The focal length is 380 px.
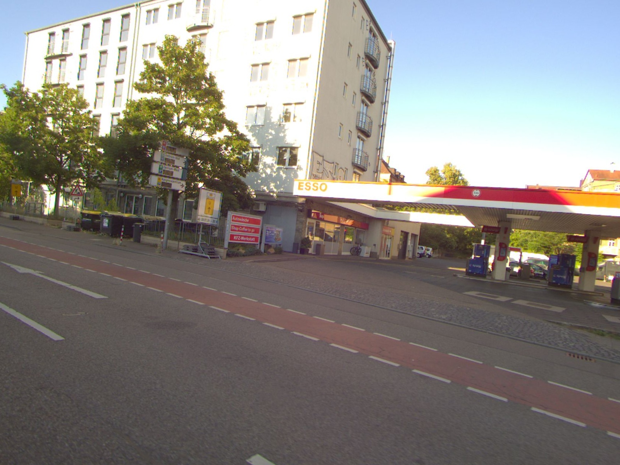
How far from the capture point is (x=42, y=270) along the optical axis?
933 cm

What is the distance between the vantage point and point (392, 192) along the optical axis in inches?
783

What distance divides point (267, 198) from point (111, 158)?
387 inches

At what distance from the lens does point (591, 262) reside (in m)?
22.3

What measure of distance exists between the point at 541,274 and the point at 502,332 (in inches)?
1266

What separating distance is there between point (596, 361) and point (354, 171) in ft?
78.7

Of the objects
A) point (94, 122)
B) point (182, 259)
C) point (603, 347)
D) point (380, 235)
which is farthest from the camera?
point (380, 235)

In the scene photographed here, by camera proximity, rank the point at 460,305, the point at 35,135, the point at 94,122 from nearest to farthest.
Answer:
1. the point at 460,305
2. the point at 35,135
3. the point at 94,122

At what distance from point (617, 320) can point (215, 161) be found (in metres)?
17.6

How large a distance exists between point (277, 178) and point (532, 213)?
48.2ft

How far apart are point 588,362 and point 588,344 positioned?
156 cm

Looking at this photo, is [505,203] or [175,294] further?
[505,203]

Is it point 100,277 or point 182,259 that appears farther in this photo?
point 182,259

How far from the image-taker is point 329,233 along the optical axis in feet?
95.0

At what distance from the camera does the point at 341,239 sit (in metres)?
29.6

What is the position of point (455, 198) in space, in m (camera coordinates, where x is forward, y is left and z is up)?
(18.42, -6.98, 1.57)

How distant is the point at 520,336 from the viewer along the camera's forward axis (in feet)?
29.6

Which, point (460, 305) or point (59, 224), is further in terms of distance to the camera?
point (59, 224)

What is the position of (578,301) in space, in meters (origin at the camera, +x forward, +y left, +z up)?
(17.34, -12.17, -3.00)

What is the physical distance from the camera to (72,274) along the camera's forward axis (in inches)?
367

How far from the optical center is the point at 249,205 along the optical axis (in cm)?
2244

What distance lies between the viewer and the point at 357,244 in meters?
34.9

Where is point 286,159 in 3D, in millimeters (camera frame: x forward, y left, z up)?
(24934, 1501, 4539)
